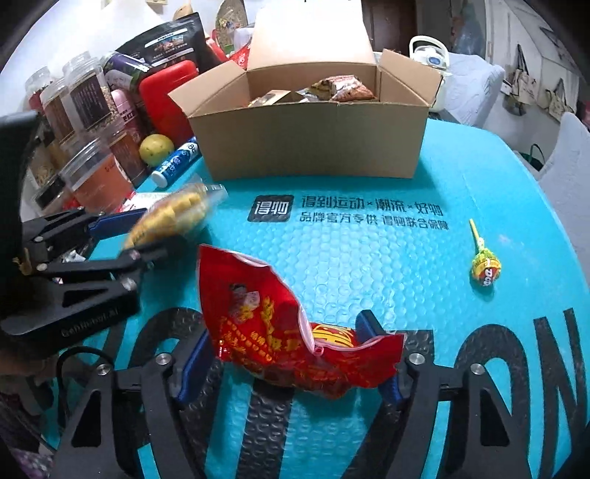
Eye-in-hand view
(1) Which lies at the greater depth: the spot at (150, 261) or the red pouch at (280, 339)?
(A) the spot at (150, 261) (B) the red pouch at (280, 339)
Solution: A
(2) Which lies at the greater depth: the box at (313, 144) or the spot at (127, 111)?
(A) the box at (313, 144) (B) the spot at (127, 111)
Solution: B
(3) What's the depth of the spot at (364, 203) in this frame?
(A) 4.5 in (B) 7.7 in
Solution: B
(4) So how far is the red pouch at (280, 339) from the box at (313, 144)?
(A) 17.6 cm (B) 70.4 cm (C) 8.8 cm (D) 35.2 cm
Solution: A
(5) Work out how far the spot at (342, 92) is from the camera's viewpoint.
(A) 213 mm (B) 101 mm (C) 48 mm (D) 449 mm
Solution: A
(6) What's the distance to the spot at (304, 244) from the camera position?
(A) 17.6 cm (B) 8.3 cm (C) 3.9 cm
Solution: A
